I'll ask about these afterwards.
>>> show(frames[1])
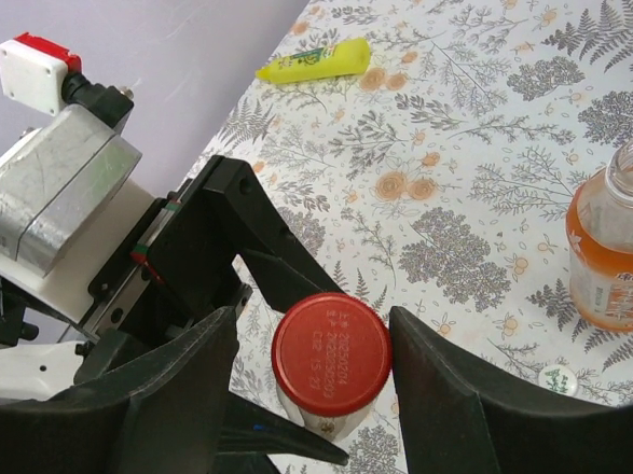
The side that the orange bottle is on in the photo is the right.
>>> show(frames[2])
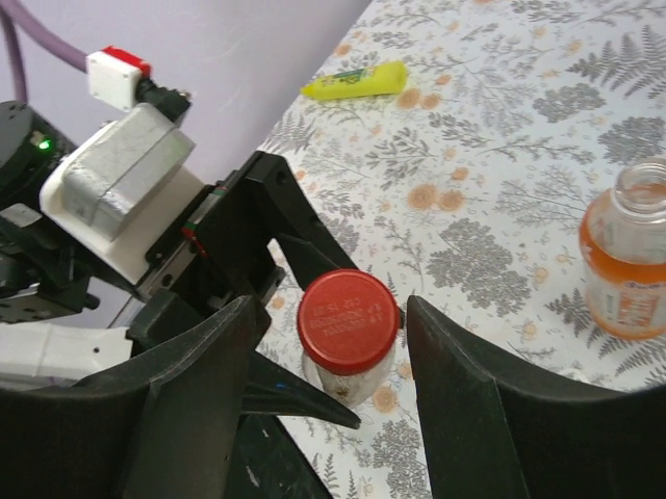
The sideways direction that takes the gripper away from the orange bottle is left.
